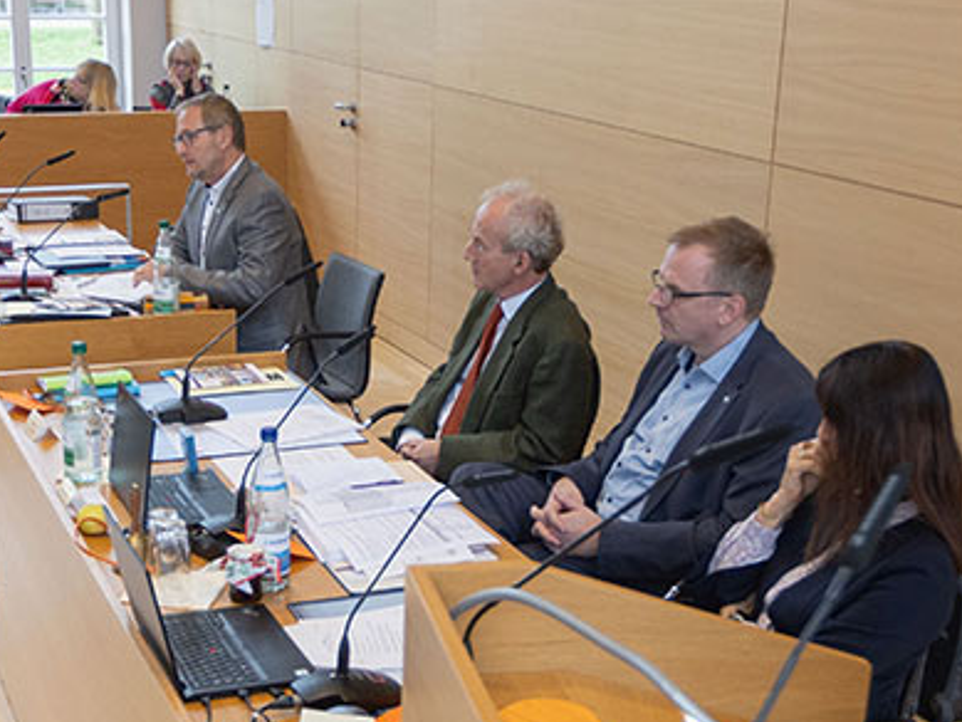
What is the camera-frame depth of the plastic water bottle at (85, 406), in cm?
330.9
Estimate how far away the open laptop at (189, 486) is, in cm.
298.6
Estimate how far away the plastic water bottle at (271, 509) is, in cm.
280.0
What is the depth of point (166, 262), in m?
4.904
